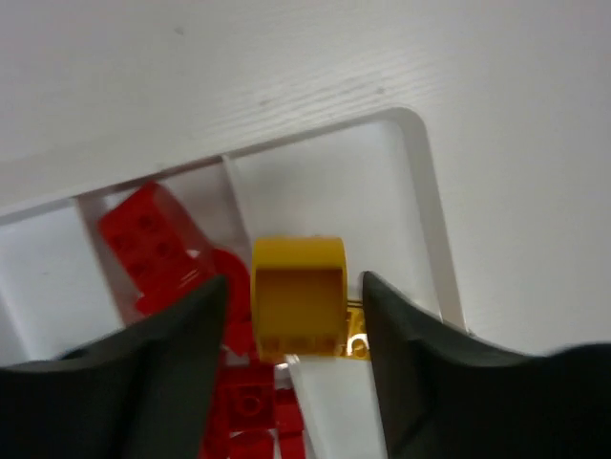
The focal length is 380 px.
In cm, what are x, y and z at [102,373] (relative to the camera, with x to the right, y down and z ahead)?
(-3.2, 2.2, 5.9)

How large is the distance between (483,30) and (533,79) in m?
0.043

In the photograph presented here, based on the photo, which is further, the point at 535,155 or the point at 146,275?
the point at 535,155

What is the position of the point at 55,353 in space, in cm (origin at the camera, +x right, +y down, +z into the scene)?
(-15.7, 7.5, 23.3)

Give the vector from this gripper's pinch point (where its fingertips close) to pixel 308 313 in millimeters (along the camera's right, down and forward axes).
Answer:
(6, 16, 18)

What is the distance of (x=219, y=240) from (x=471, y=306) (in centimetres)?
16.9

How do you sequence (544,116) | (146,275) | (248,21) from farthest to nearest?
(544,116) → (248,21) → (146,275)

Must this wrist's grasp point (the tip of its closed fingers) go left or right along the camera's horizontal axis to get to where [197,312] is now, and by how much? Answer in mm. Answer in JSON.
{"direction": "left", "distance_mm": 26}

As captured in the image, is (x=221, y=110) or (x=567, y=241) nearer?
(x=221, y=110)

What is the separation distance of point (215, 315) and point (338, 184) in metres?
0.125

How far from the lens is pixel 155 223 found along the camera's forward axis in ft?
0.602

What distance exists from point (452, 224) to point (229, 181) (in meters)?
0.141

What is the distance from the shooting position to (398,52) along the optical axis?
8.54 inches

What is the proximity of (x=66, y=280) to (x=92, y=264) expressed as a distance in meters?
0.019

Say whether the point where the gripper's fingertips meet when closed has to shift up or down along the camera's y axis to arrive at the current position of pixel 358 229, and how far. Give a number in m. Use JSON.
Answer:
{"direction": "up", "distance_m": 0.021}

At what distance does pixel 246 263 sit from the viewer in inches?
9.01

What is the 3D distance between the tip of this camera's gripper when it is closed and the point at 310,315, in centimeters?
2.6

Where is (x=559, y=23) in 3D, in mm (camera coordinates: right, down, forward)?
(149, -123, 220)

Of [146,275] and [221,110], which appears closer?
[146,275]

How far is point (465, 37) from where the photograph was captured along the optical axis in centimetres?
21.8

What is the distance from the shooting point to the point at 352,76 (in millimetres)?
218

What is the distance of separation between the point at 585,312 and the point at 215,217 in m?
0.258

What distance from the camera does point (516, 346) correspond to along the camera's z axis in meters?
0.259

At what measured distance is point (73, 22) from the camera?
20.2 cm

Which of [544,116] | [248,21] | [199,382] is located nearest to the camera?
[199,382]

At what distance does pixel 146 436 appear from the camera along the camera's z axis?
0.074 meters

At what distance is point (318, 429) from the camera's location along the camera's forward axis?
0.257 metres
